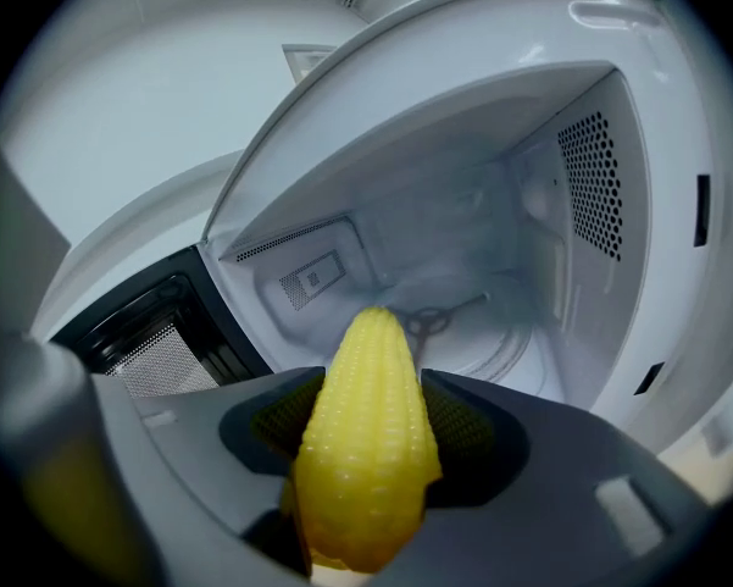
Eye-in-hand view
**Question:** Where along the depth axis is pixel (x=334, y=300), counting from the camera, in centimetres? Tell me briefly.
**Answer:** The camera is separated from pixel (x=334, y=300) by 33.9cm.

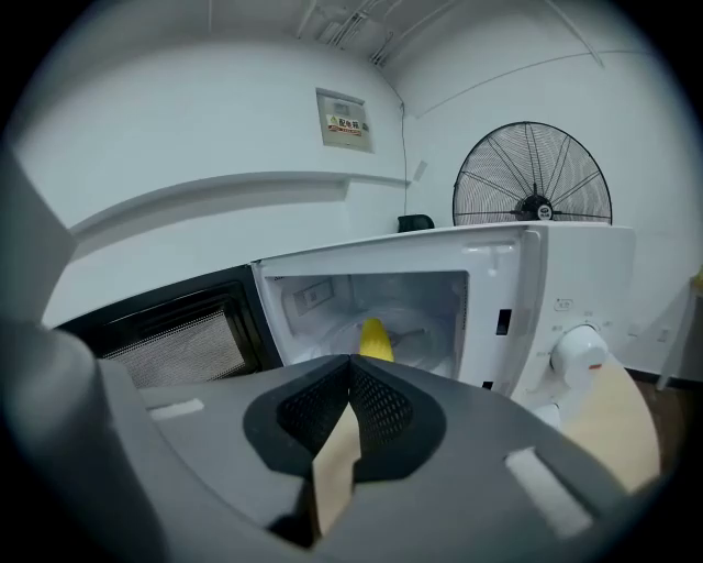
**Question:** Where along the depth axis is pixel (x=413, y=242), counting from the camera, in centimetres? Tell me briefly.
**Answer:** The camera is separated from pixel (x=413, y=242) by 13.0cm.

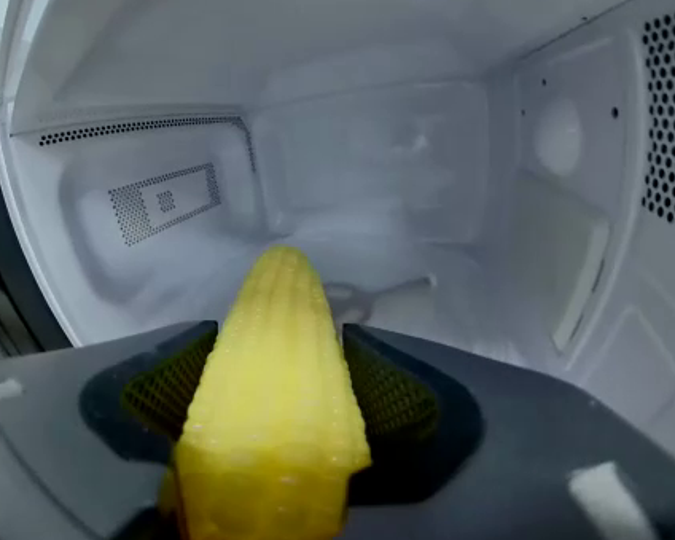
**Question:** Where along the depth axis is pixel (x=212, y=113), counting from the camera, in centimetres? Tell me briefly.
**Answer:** The camera is separated from pixel (x=212, y=113) by 19.4cm.

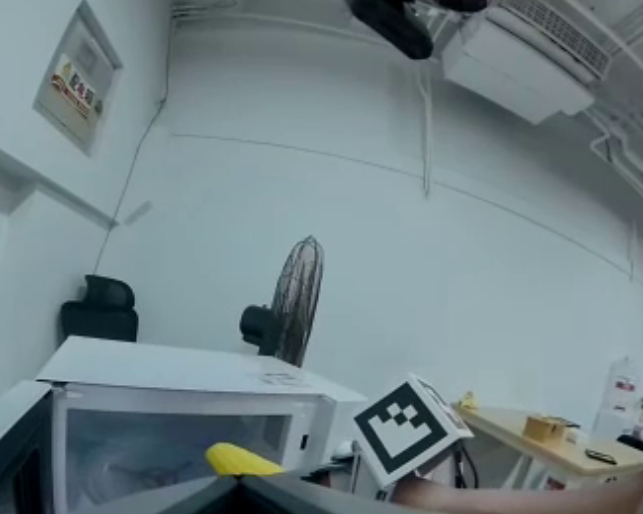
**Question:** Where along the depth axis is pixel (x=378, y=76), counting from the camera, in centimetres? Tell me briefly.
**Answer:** The camera is separated from pixel (x=378, y=76) by 212.5cm.

